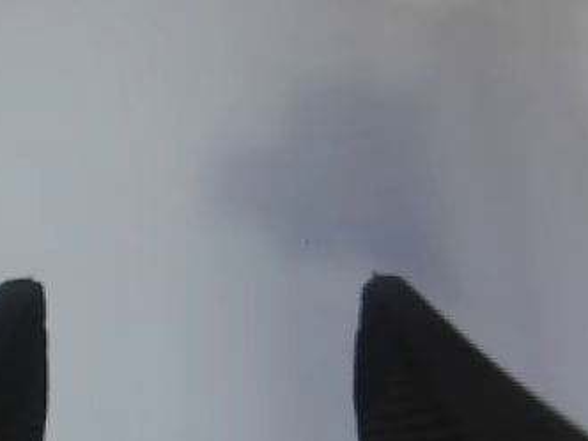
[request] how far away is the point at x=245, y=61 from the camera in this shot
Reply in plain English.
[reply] It's about 33.2 centimetres away.
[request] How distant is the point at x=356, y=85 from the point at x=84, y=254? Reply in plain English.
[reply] approx 12.2 centimetres
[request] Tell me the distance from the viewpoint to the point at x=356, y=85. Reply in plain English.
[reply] It's 33.9 centimetres away.
